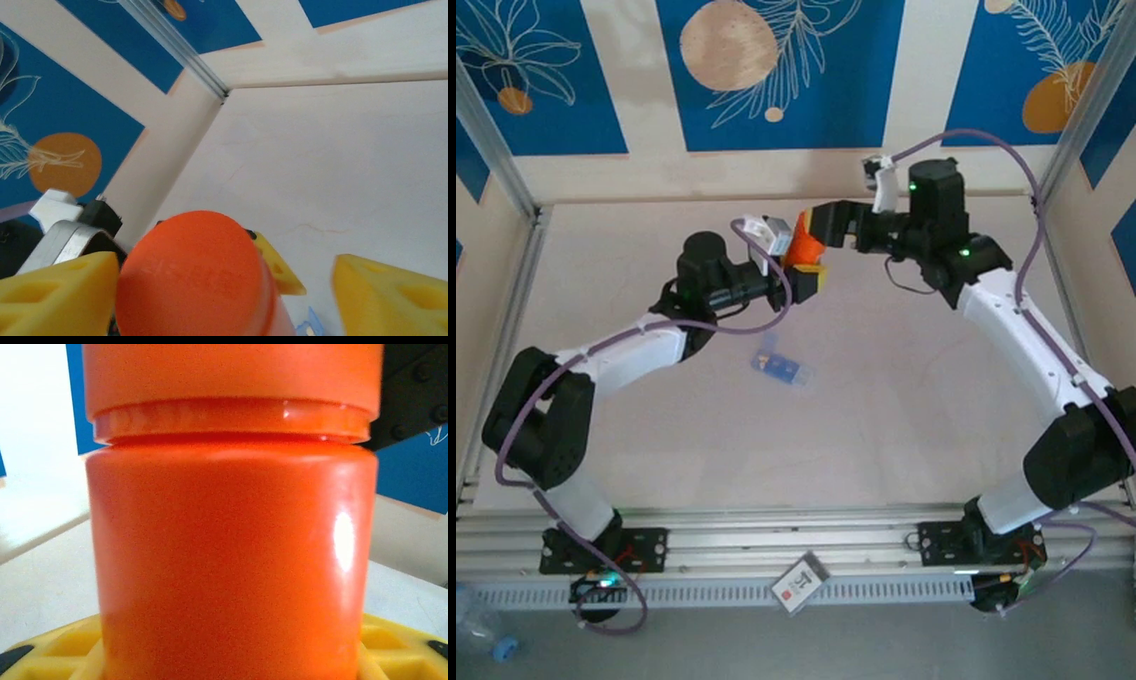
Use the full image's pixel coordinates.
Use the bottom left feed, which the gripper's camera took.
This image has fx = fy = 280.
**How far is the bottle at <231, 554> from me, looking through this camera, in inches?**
Roughly 1.8 inches

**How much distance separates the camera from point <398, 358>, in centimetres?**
Roughly 9.2 centimetres

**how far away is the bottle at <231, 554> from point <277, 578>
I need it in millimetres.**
Roughly 9 millimetres

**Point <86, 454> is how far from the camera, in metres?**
Roughly 0.519 metres

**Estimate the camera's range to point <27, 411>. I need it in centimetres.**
Roughly 39.9 centimetres

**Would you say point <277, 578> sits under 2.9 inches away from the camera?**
Yes

